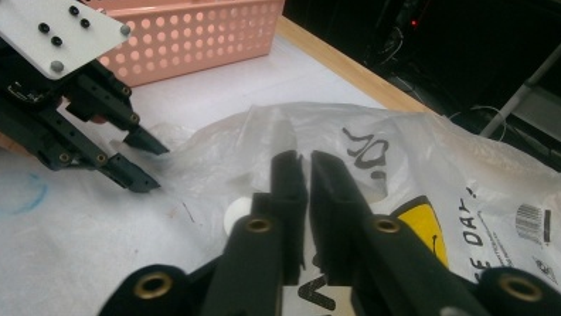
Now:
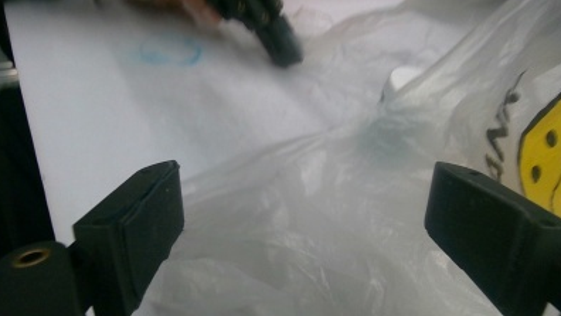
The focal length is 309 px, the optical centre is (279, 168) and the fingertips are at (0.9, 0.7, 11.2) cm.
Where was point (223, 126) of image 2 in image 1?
[54, 290]
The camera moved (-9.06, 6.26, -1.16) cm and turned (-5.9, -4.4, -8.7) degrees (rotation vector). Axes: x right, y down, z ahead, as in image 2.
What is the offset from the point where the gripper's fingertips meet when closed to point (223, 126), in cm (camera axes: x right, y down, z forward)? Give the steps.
Match in image 1: (54, 290)
Lens distortion: small
Without the rotation = (54, 290) rotated by (5.9, 4.4, 8.7) degrees = (82, 219)
Disparity in x = 82 - 223 = -141 px
Pixels from centre = 82 - 279 = -197 px
Depth = (focal length * move right - pixels from centre * move ahead) / disparity = (309 * (-9.06) - (-197) * (-1.16)) / (-141) = (-2799.54 - 228.52) / (-141) = -3028.06 / (-141) = 21.5 cm
Right of the camera = (x - centre x) * depth / focal length = (223 - 279) * 21.5 / 309 = -3.9 cm
Down from the camera = (y - centre y) * depth / focal length = (126 - 168) * 21.5 / 309 = -2.9 cm
From the fingertips = (right, down, depth) - fingertips = (-3.9, -2.9, 21.5) - (0.9, 0.7, 11.2) = (-4.8, -3.6, 10.3) cm
Between the fingers? no
